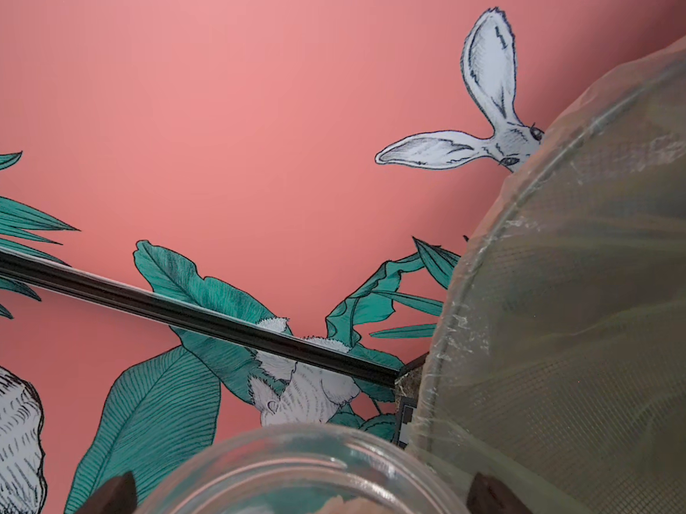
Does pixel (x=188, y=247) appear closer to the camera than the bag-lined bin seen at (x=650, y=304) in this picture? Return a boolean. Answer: False
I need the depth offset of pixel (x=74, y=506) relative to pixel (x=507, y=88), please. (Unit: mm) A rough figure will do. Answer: 134mm
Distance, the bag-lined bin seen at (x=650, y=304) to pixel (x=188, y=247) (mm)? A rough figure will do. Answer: 547mm
